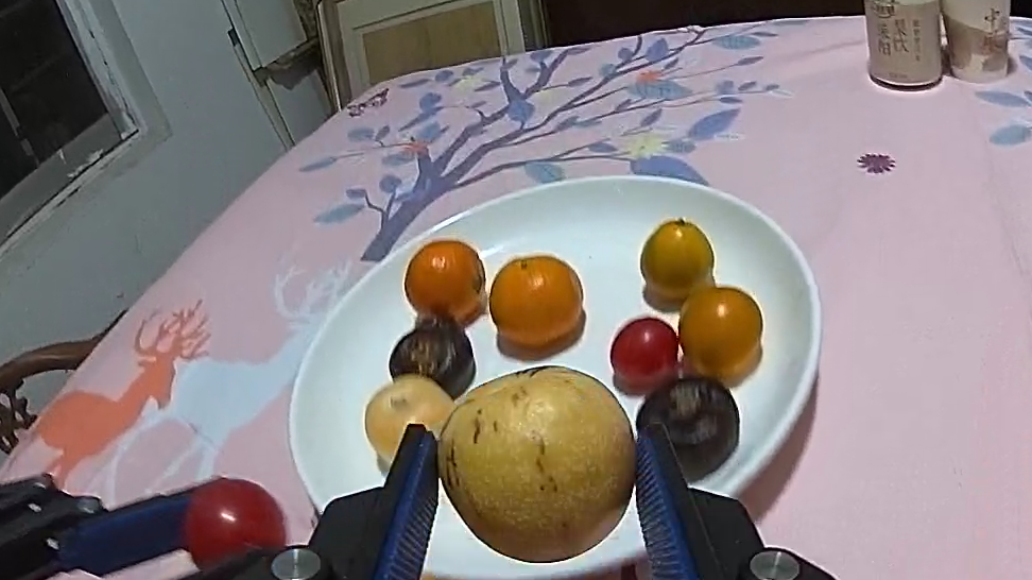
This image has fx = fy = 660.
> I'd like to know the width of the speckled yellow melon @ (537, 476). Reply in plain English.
The real width of the speckled yellow melon @ (537, 476) is roughly 1.4 inches.
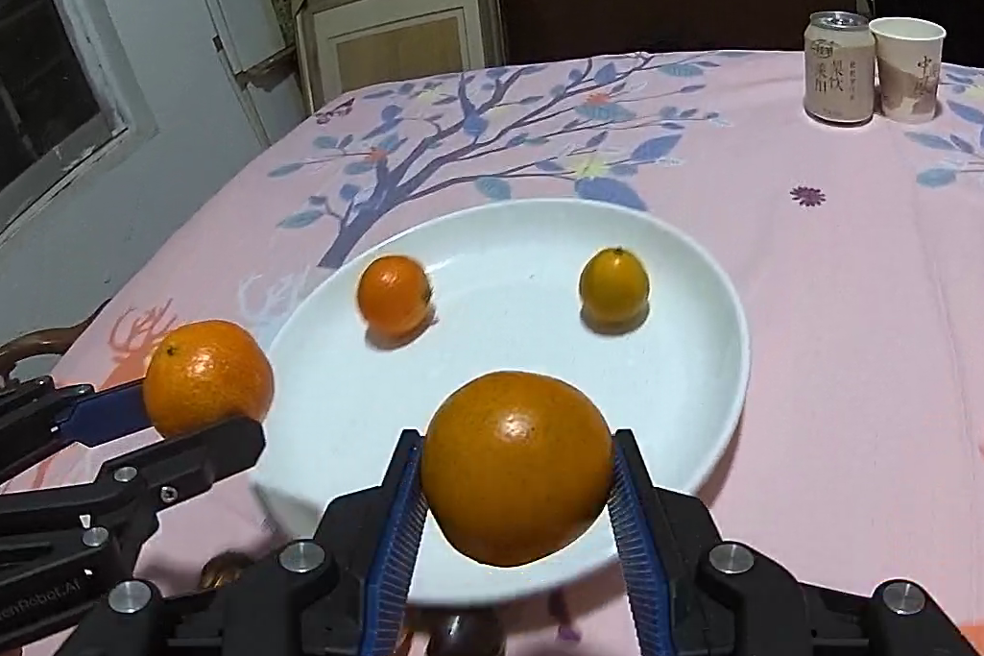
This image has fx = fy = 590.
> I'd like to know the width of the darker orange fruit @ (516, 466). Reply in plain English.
The real width of the darker orange fruit @ (516, 466) is roughly 1.4 inches.
